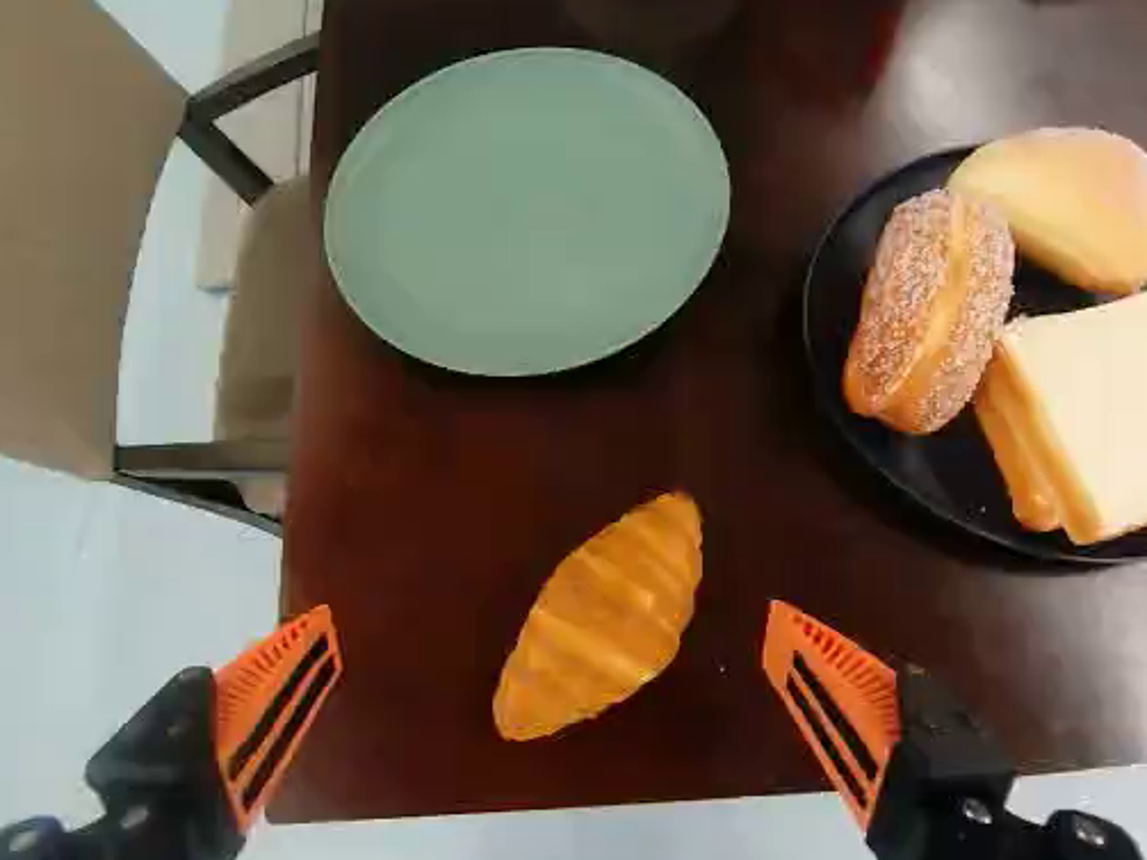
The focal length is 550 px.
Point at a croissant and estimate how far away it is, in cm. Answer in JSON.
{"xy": [598, 614], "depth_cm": 24.3}
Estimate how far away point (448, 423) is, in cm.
32.5
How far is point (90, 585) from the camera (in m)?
1.116
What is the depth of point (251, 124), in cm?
145.9
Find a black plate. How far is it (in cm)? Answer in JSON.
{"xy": [940, 489], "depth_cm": 28.6}
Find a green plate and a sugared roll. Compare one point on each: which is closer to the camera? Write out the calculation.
Green plate: pixel (530, 213), depth ≈ 35.4 cm
Sugared roll: pixel (933, 311), depth ≈ 25.5 cm
Comparison: 25.5 < 35.4
Answer: sugared roll
